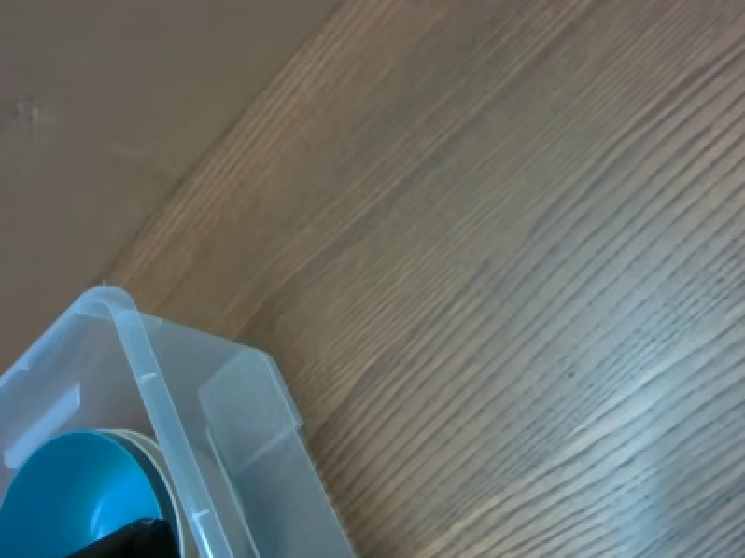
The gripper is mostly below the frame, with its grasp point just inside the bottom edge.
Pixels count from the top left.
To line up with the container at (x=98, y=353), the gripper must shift left.
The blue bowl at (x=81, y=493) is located 44.1 cm from the end effector's fingertips.
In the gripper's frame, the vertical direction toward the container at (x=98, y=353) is down.
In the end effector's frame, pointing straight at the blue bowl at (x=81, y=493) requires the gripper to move down.
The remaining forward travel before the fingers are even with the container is 27.2 cm.
